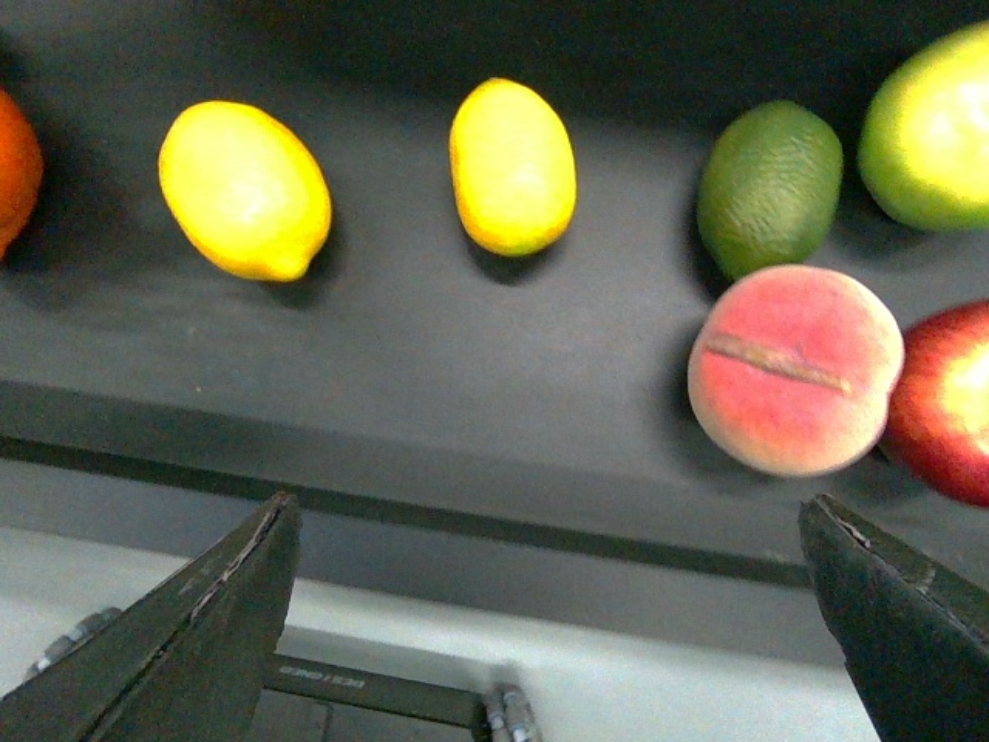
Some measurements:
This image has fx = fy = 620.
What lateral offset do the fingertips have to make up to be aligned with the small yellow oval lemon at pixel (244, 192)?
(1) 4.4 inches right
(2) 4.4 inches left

(2)

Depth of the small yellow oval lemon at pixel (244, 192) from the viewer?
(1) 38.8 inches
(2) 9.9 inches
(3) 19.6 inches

(2)

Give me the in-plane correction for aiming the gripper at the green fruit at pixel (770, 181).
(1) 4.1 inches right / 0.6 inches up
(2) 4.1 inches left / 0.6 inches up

(1)

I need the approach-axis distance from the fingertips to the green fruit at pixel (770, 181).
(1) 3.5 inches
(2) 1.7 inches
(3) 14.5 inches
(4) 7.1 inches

(4)

